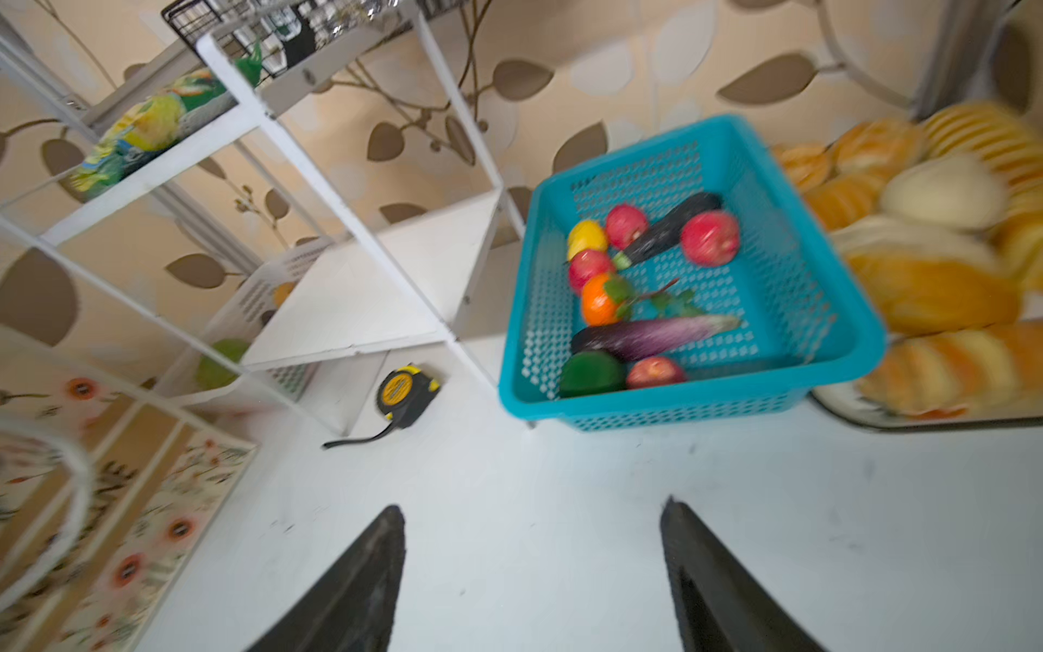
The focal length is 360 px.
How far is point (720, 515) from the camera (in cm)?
28.0
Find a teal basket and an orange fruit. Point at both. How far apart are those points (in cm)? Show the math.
Teal basket: at (805, 340), depth ≈ 28.7 cm
Orange fruit: at (599, 308), depth ≈ 39.4 cm
Gap across the image ≈ 14.5 cm
Depth gap = 39.4 - 28.7 = 10.7 cm
Distance = √(gap across the image² + depth gap²) = √(14.5² + 10.7²) = 18.0 cm
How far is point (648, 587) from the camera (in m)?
0.27
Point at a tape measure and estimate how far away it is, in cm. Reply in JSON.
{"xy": [407, 390], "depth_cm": 46.4}
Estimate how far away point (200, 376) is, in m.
0.62
